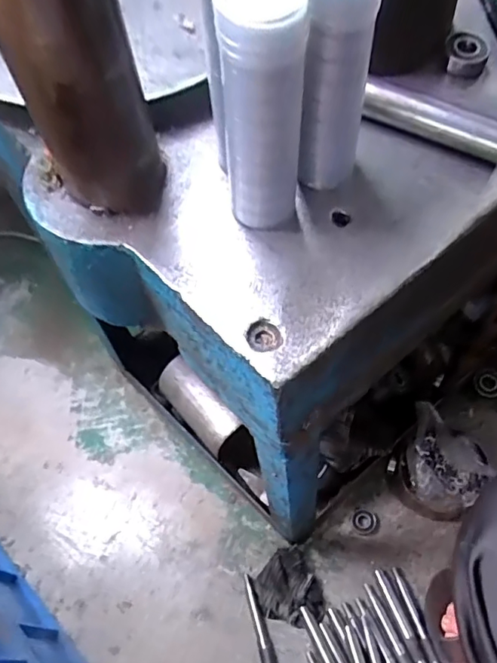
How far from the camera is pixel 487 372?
0.783 metres

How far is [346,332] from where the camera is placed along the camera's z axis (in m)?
0.337

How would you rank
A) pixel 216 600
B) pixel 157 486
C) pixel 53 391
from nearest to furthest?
1. pixel 216 600
2. pixel 157 486
3. pixel 53 391

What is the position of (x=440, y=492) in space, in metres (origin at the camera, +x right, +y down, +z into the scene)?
(0.255, 0.213, 0.665)

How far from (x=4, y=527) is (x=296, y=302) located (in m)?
0.597

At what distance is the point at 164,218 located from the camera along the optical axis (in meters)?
0.397

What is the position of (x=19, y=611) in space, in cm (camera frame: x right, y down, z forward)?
(-28.1, 34.5, 63.9)

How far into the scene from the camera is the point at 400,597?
0.619 meters

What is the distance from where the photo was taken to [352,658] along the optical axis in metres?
0.577

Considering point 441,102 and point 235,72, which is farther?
point 441,102

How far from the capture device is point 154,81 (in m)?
0.431

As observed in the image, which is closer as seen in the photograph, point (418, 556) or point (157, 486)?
point (418, 556)

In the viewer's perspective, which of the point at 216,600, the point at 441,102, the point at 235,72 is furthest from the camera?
the point at 216,600

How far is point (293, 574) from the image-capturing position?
62.7 centimetres

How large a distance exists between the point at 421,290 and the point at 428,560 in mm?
443

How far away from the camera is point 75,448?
791 millimetres

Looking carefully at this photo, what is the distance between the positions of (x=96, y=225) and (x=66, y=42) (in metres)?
0.101

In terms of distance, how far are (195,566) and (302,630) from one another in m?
0.164

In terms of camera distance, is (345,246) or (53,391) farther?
(53,391)

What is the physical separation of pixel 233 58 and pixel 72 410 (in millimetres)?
631

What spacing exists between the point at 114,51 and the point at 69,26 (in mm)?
29

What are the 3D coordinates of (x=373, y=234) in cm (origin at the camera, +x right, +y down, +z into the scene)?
(8.4, -5.8, 37.3)

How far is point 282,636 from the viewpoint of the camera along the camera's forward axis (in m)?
0.614
